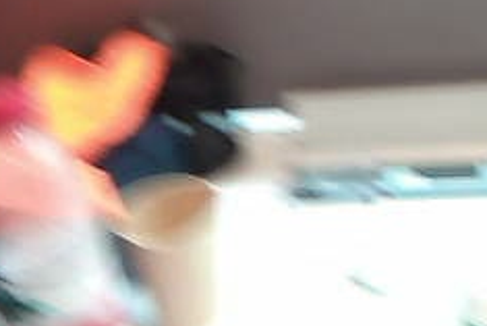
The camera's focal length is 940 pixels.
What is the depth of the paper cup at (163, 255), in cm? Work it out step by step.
True size ≈ 5.2 cm
Endpoints: (131, 255), (211, 257)
Size in the image = sqrt((211 - 131)^2 + (257 - 255)^2) = 80 px
Distance from the camera = focal length * true size / size in the image = 940 * 5.2 / 80 = 61.1 cm
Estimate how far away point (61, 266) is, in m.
0.519
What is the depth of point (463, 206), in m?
0.761
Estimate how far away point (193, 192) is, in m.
0.649
